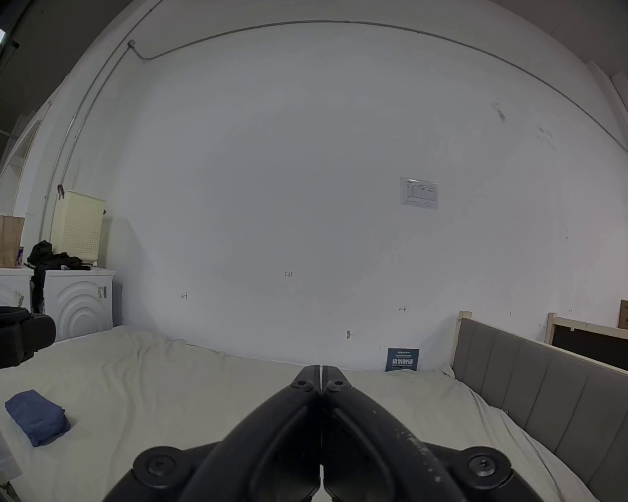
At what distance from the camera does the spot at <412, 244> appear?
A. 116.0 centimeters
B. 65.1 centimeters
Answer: A
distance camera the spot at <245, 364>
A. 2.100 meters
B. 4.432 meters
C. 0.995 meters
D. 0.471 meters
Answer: C
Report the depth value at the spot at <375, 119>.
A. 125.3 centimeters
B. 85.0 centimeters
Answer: A
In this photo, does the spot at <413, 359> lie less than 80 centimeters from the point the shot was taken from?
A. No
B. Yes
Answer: A
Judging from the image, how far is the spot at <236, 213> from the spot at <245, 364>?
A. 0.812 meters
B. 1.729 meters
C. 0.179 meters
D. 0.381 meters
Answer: A
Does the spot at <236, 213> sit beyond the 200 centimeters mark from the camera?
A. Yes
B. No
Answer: B
